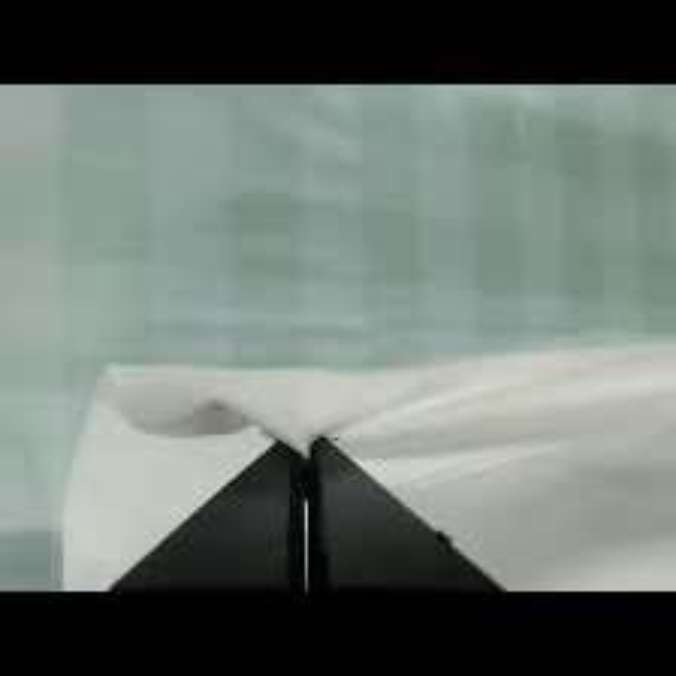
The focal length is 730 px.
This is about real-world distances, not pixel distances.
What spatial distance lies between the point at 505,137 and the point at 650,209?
14.5 cm

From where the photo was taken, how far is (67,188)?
0.31 m

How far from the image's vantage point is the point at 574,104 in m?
0.49

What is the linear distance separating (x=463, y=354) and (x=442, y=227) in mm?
74

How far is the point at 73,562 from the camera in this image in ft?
0.98

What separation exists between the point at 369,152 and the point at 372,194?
0.077 feet

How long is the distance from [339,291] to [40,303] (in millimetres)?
148

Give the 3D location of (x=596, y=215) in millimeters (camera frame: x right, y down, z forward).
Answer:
(190, -91, 490)

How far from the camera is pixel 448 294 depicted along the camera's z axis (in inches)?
16.36

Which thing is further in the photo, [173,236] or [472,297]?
[472,297]

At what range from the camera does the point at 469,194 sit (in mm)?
431

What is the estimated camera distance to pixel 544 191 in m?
0.47

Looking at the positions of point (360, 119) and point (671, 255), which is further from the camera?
point (671, 255)

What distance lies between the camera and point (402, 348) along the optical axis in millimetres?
395

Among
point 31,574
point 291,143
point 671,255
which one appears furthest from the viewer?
point 671,255

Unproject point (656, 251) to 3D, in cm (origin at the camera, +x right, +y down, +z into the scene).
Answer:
(24.5, -7.0, 52.1)

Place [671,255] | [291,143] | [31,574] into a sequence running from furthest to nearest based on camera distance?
[671,255] > [291,143] > [31,574]

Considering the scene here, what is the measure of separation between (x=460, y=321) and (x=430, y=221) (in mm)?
60

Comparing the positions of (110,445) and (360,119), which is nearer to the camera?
(110,445)

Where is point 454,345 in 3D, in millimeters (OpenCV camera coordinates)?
(79, -2, 414)

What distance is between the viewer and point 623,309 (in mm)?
495

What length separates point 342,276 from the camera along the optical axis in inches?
14.91

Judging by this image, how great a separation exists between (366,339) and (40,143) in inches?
7.17
